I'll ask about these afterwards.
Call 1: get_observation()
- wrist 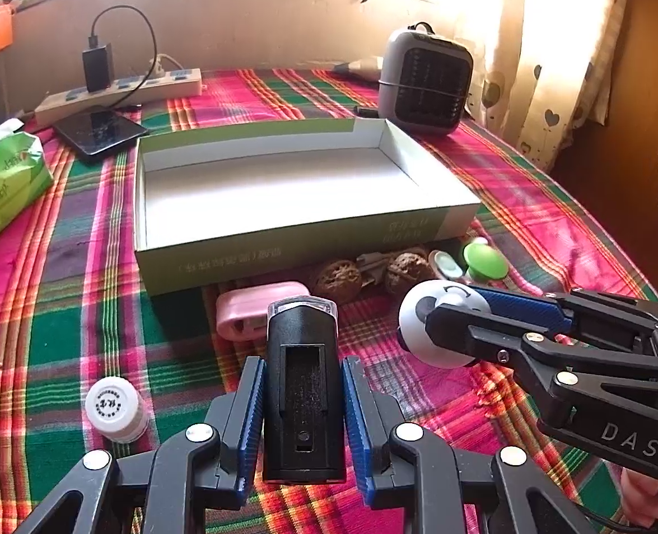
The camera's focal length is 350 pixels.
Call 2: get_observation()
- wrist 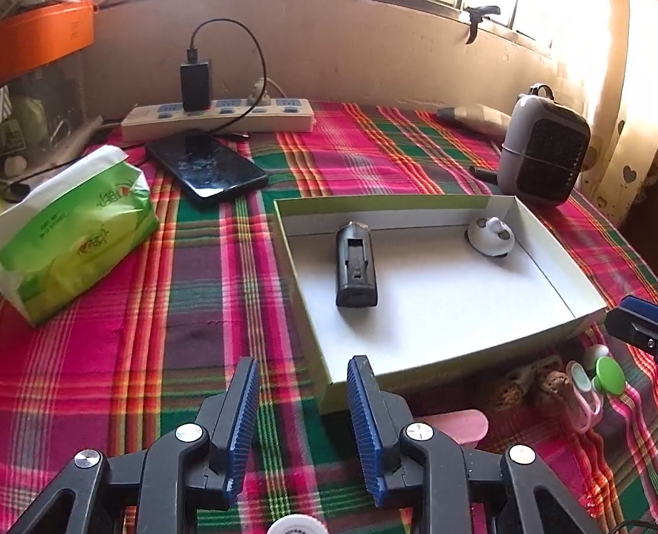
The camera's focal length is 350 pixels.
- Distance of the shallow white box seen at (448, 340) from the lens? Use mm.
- Around 215 millimetres.
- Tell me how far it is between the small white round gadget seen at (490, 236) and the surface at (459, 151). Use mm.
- Around 242 millimetres.
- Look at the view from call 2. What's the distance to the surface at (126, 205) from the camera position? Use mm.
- Around 217 millimetres.
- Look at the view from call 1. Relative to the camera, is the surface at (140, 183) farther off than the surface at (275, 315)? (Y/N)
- Y.
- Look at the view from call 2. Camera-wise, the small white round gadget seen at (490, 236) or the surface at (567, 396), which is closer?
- The surface at (567, 396).
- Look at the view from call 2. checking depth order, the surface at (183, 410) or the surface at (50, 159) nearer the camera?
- The surface at (183, 410).
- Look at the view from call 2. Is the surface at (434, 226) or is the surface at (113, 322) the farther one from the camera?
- The surface at (434, 226).
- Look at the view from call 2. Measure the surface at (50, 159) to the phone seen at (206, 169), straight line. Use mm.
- Around 258 millimetres.
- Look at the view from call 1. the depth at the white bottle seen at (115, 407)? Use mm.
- Around 116 millimetres.
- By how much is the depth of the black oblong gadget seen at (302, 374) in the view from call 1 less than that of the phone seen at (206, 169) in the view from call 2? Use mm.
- 207 millimetres.
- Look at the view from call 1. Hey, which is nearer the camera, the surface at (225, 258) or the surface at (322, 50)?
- The surface at (225, 258).
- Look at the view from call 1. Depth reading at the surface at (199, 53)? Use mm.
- Around 507 millimetres.
